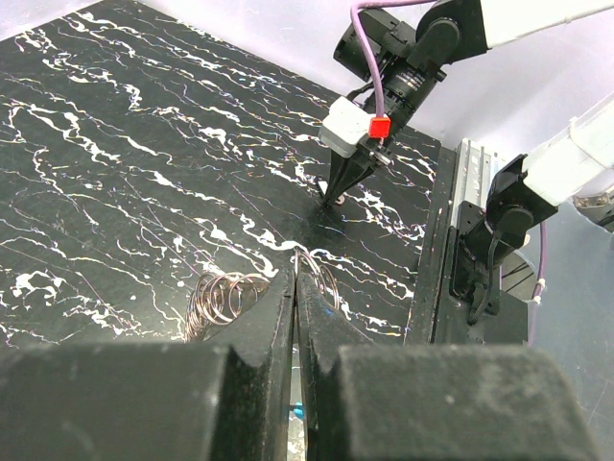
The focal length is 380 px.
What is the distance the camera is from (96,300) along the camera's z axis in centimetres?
37.2

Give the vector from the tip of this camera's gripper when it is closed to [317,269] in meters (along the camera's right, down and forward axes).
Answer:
(0.022, 0.025, 0.301)

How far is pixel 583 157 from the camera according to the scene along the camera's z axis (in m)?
0.40

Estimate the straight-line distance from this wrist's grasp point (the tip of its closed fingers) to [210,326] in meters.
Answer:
0.26

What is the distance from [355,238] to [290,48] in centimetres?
44.0

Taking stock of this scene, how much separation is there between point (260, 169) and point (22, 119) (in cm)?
31.6

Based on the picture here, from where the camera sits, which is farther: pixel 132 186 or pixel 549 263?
pixel 549 263

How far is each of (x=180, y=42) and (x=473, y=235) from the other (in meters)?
0.61

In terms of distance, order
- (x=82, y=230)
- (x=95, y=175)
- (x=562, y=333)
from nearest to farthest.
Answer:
(x=82, y=230) → (x=95, y=175) → (x=562, y=333)

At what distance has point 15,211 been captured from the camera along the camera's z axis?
405 mm

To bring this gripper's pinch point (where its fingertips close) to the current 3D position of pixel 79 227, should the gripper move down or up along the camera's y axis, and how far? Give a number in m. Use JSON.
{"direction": "up", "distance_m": 0.025}

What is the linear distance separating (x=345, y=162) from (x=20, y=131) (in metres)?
0.41

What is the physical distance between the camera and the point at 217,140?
1.832 feet

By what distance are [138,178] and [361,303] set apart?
321 mm

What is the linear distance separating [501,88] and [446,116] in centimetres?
10.2

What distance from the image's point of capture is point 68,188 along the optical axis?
1.444 feet

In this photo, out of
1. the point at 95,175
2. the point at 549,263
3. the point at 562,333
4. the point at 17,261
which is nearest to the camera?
the point at 17,261

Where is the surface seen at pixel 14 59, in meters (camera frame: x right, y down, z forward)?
(-0.420, -0.257, 0.548)

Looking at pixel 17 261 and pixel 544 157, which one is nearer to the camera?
pixel 17 261

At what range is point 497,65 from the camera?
635 mm

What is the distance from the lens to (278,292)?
4.52 inches

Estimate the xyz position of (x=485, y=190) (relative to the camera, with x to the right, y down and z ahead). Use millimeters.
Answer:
(335, -77, 673)

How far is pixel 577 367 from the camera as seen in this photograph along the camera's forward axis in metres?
0.03

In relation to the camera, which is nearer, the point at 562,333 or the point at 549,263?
the point at 562,333

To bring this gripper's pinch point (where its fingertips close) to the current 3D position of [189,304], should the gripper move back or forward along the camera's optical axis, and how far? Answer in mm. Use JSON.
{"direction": "forward", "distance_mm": 244}

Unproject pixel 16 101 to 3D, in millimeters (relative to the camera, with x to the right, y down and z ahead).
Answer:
(-381, -178, 500)

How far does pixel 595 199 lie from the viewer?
722 mm
